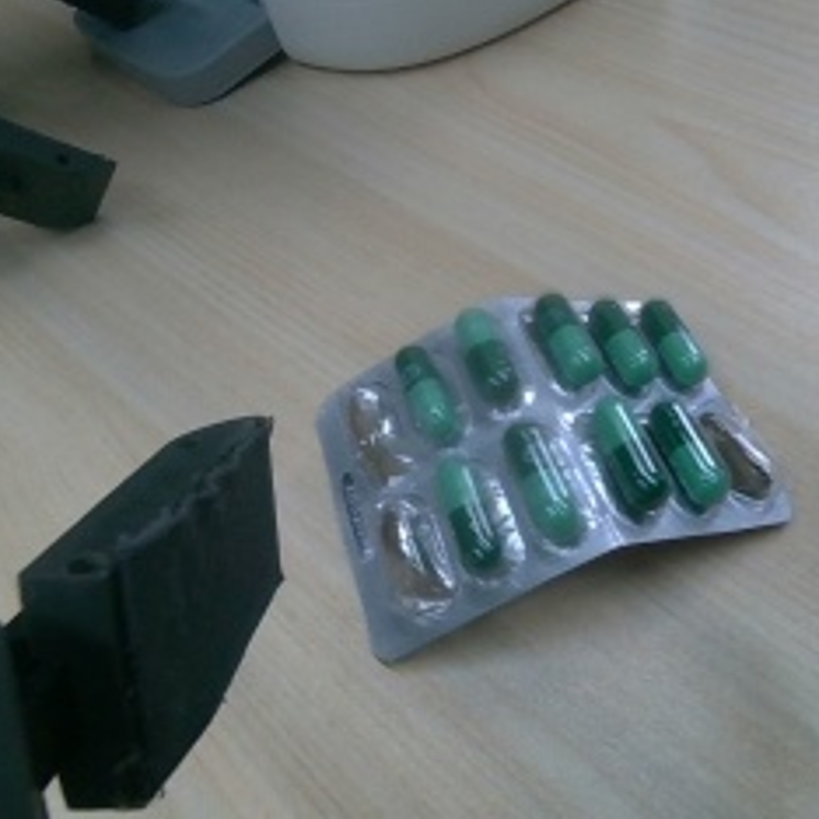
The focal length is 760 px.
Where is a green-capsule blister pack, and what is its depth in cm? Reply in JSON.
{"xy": [540, 442], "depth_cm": 12.5}
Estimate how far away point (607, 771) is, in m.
0.115
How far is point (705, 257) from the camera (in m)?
0.176
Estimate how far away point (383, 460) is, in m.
0.139
